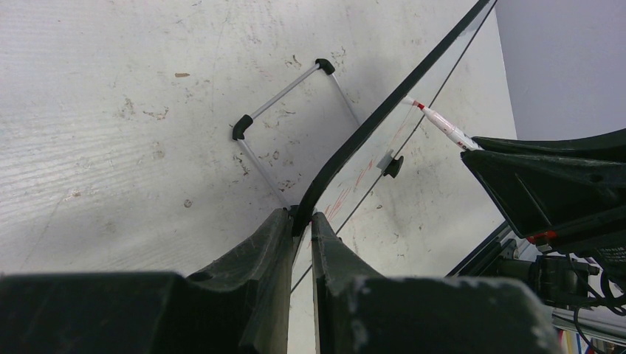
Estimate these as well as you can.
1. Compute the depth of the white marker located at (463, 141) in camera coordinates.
The depth at the white marker located at (463, 141) is 24.9 cm.
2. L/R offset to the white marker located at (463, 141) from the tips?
The left-right offset of the white marker located at (463, 141) with respect to the end effector is 12.4 cm right.
